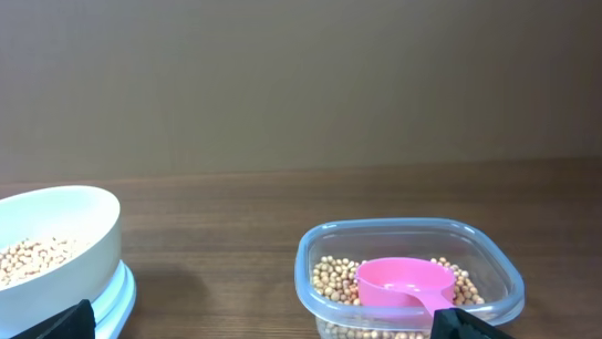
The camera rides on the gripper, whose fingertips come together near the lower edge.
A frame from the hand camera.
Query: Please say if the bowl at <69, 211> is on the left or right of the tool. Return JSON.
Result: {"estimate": "left"}
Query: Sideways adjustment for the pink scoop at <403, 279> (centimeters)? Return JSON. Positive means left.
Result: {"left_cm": -12}
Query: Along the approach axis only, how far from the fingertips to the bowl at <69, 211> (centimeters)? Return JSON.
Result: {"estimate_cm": 26}
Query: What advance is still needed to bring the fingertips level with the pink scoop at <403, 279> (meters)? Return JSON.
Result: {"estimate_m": 0.18}
